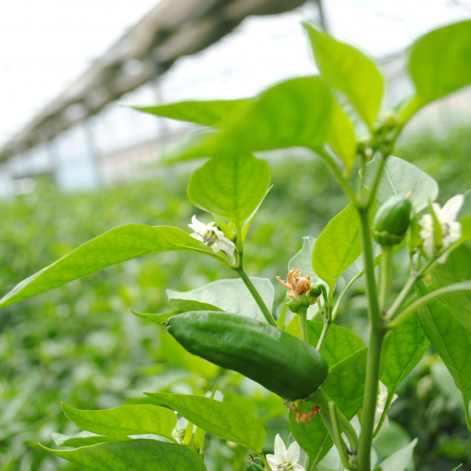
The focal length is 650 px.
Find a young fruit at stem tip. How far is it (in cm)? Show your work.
Location: (392, 220)
Endpoints: (381, 244), (408, 192)
Apparent size = √((408 − 381)² + (244 − 192)²) = 59 px
Actual size ≈ 2.1 cm
Depth = focal length × actual size / apparent size = 650 × 2.1 / 59 = 23.1 cm
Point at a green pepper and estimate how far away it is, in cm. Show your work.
Location: (251, 351)
Endpoints: (170, 318), (325, 379)
Apparent size = √((325 − 170)² + (379 − 318)²) = 167 px
Actual size ≈ 6.3 cm
Depth = focal length × actual size / apparent size = 650 × 6.3 / 167 = 24.5 cm
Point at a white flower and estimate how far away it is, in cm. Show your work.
Location: (444, 225)
Endpoints: (429, 256), (455, 195)
Apparent size = √((455 − 429)² + (256 − 195)²) = 66 px
Actual size ≈ 2.5 cm
Depth = focal length × actual size / apparent size = 650 × 2.5 / 66 = 24.6 cm
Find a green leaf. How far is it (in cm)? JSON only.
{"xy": [101, 258], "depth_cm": 26.4}
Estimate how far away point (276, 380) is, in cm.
24.6
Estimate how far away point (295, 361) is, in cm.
24.3
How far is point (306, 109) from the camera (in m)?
0.20
